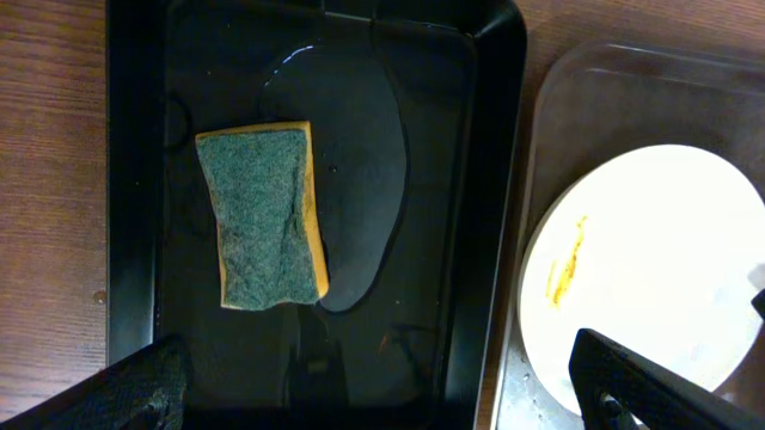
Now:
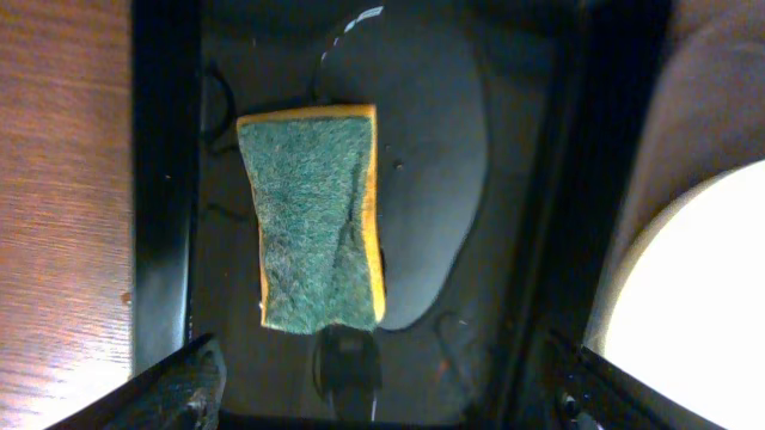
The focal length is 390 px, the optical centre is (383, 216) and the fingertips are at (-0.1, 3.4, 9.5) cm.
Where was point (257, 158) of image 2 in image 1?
[213, 165]
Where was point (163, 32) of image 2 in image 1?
[133, 66]
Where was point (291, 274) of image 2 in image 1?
[244, 259]
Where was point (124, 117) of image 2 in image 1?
[98, 137]
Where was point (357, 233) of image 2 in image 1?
[299, 223]
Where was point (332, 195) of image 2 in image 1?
[276, 193]
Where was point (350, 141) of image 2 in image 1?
[289, 148]
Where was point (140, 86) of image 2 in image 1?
[115, 108]
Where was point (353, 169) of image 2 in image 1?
[292, 171]
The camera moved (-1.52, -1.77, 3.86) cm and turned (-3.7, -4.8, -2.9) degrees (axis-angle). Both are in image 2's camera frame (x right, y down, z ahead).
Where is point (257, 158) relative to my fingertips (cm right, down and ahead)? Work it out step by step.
Match in image 1: (213, 165)
Lens distortion: small
Without the rotation = (213, 165) rotated by (3.7, 4.8, 2.9) degrees = (252, 134)
Shift in y = 134 − 158 = -24 px
Pixels from centre = 134 − 216 = -82 px
Depth = (focal length × move down − pixels from centre × move ahead) ÷ shift = (390 × (-1.77) − (-82) × 3.86) ÷ (-24) = (-690.3 − (-316.52)) ÷ (-24) = -373.78 ÷ (-24) = 15.6 cm
Right of the camera = (x − centre x) × depth ÷ focal length = (257 − 383) × 15.6 ÷ 390 = -5.0 cm
Down from the camera = (y − centre y) × depth ÷ focal length = (158 − 216) × 15.6 ÷ 390 = -2.3 cm
Offset = (right, down, depth) − fingertips = (-5.0, -2.3, 15.6) − (-0.1, 3.4, 9.5) = (-4.9, -5.7, 6.1) cm
Between the fingers? no
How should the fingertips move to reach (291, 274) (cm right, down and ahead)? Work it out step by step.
Match in image 1: (244, 259)
Lens distortion: small
Without the rotation = (244, 259) rotated by (3.7, 4.8, 2.9) degrees = (279, 227)
Shift in y = 227 − 274 = -47 px
Pixels from centre = 227 − 216 = 11 px
Depth = (focal length × move down − pixels from centre × move ahead) ÷ shift = (390 × (-1.77) − 11 × 3.86) ÷ (-47) = (-690.3 − 42.46) ÷ (-47) = -732.76 ÷ (-47) = 15.6 cm
Right of the camera = (x − centre x) × depth ÷ focal length = (291 − 383) × 15.6 ÷ 390 = -3.7 cm
Down from the camera = (y − centre y) × depth ÷ focal length = (274 − 216) × 15.6 ÷ 390 = 2.3 cm
Offset = (right, down, depth) − fingertips = (-3.7, 2.3, 15.6) − (-0.1, 3.4, 9.5) = (-3.6, -1.1, 6.1) cm
Between the fingers? no
